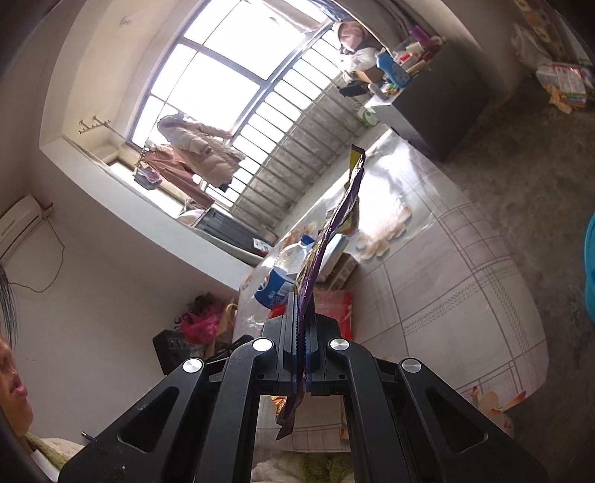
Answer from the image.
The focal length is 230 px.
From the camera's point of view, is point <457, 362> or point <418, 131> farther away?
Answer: point <418, 131>
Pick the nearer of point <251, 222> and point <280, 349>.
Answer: point <280, 349>
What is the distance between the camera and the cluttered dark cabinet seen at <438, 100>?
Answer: 76.2 centimeters
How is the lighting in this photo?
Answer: Bright, overexposed window; dimmer room
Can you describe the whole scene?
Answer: The view is tilted and shows a room with a table covered in a pale checked cloth, with a bottle and other items on it. Clothes hang near a bright window with bars, and a dark cabinet with things piled on top stands beyond the table. A black gripper in the foreground grips a thin item, and part of a person's face shows at the left edge.
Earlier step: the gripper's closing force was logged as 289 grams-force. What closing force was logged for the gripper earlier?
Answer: 289 grams-force
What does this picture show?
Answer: A black gripper holds a thin, purplish item upright over a table with a checked cover, in a room with a large barred window.
